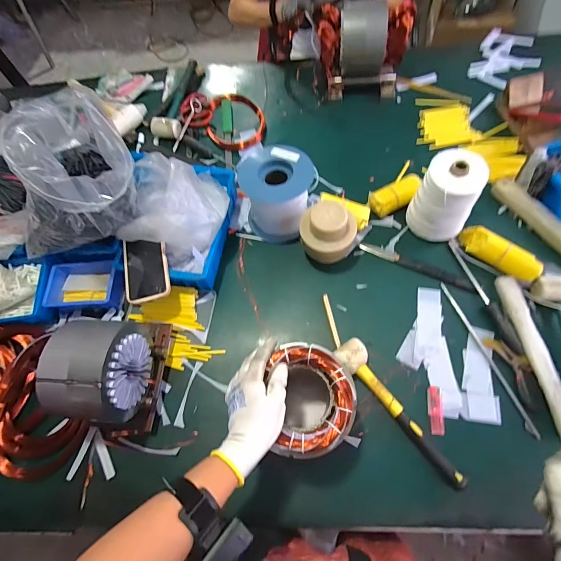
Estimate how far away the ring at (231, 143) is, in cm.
95.5
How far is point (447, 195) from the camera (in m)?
0.634
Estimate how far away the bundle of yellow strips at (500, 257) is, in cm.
70.1
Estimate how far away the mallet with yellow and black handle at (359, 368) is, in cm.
59.8
